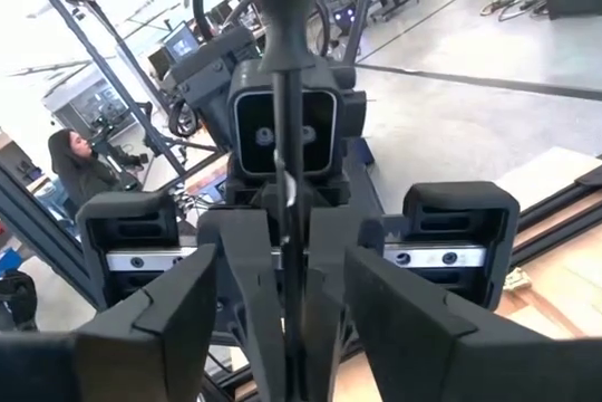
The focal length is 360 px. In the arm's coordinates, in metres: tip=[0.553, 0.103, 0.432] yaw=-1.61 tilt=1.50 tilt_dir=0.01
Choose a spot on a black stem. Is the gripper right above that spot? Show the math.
Black stem: pixel (295, 369)
Going straight down, the gripper lands at: (317, 303)
Gap right in the image ≈ -0.011 m
Gap up in the image ≈ -0.018 m
Image right, in the arm's axes = (cos(yaw), sin(yaw)) = (cos(-1.61), sin(-1.61)) = (-0.039, -0.999)
Image up, in the arm's axes = (-sin(yaw), cos(yaw)) = (0.999, -0.039)
Move = gap right × image right + gap up × image up = -0.011 × (-0.039, -0.999) + (-0.018) × (0.999, -0.039) = (-0.018, 0.012) m
Target = tip + move = (0.553, 0.103) + (-0.018, 0.012) = (0.535, 0.115) m
Length of the move = √((-0.018)² + 0.012²) = 0.022 m
Lined up (within 0.02 m)? 0.022 ≥ 0.02, so no
